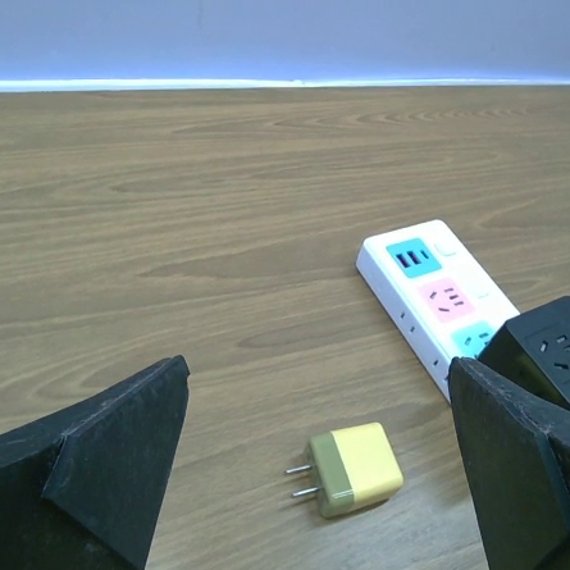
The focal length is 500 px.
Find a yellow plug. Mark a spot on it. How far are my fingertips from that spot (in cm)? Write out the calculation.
Where the fingertips would meet: at (318, 366), depth: about 14.9 cm
Yellow plug: at (352, 468), depth: about 26.9 cm
Ahead = object depth - fingertip depth = 26.9 - 14.9 = 12.0 cm
Right of the fingertips: about 1.4 cm
Down from the fingertips: about 6.8 cm
Straight-line distance = sqrt(ahead^2 + right^2 + down^2) = sqrt(12.0^2 + 1.4^2 + 6.8^2) = 13.9 cm
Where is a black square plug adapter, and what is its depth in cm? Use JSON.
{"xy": [552, 350], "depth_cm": 26.7}
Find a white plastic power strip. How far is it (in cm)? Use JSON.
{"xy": [446, 305], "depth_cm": 35.0}
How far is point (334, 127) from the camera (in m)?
0.510
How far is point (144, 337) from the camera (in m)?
0.319
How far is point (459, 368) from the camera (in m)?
0.146
